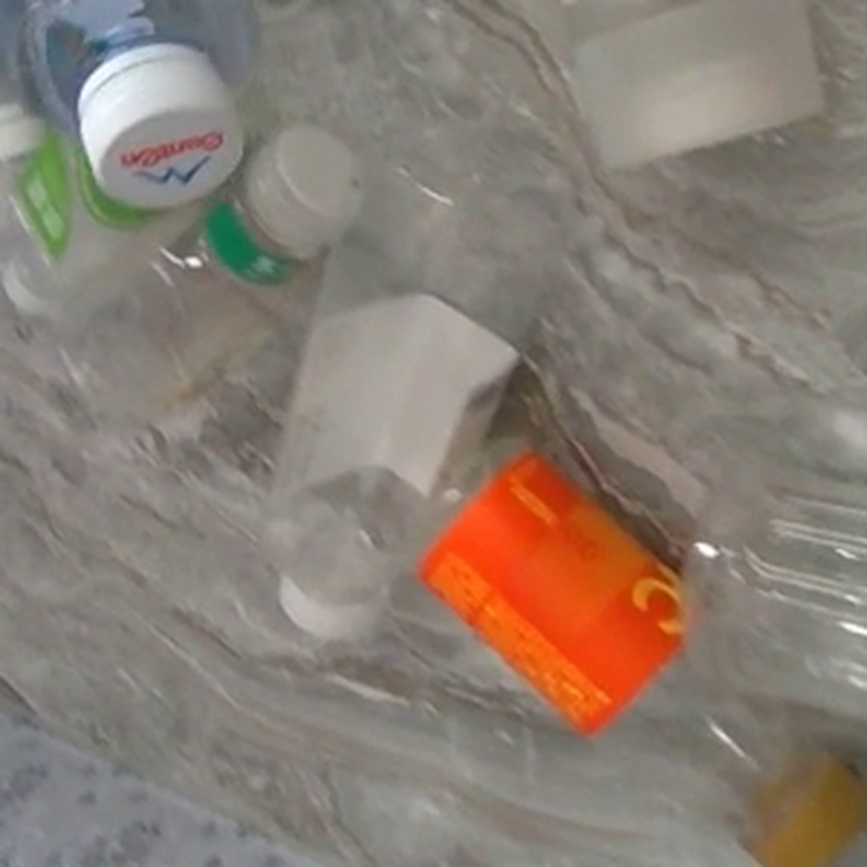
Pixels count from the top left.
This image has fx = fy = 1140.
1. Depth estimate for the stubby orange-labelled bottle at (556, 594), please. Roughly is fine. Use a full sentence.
The distance from the camera to the stubby orange-labelled bottle at (556, 594) is 14 in.
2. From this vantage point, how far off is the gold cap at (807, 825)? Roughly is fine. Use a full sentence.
The depth of the gold cap at (807, 825) is 13 in.
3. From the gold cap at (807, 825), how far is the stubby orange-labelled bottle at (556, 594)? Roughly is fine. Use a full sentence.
Measured point to point, the gold cap at (807, 825) and the stubby orange-labelled bottle at (556, 594) are 4 in apart.
